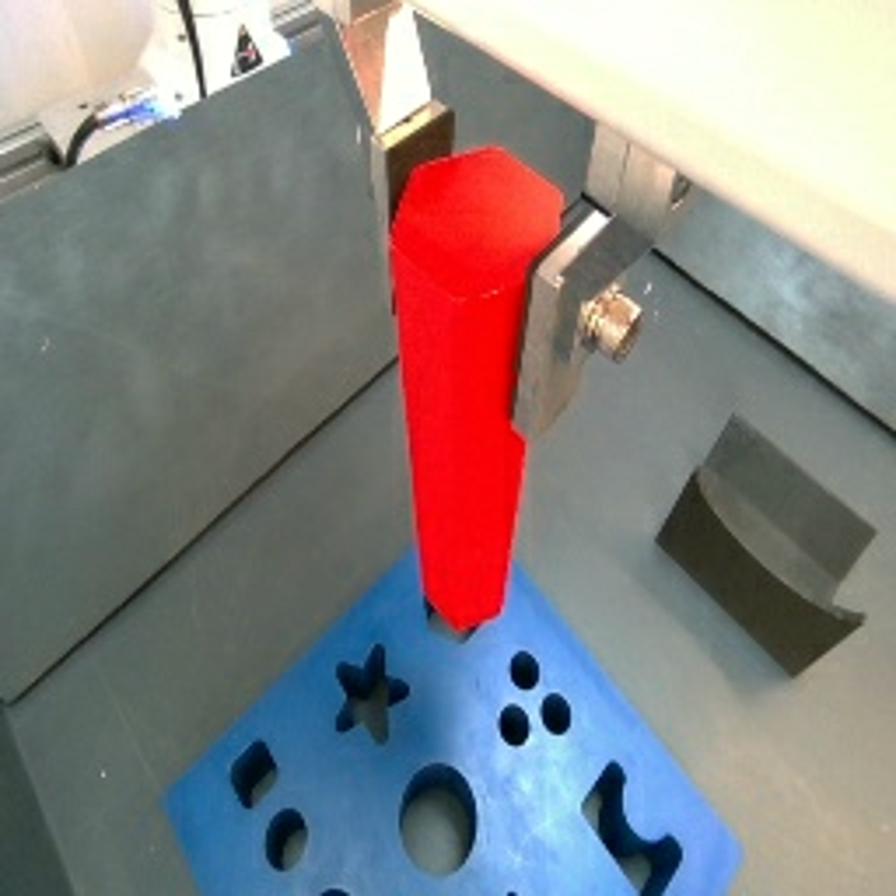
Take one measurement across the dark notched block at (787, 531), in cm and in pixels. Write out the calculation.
Real size ≈ 11.2 cm
Edge pixels: (725, 606), (823, 488)
Size in pixels = √((823 - 725)² + (606 - 488)²) = 153 px
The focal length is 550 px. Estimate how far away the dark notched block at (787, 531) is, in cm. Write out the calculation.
Depth = focal length · real size / size in pixels = 550 · 11.2 / 153 = 40.3 cm
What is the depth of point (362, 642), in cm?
34.7
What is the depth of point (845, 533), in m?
0.423
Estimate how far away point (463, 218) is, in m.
0.137
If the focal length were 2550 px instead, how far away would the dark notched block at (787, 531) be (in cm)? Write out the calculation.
Depth = focal length · real size / size in pixels = 2550 · 11.2 / 153 = 186.7 cm
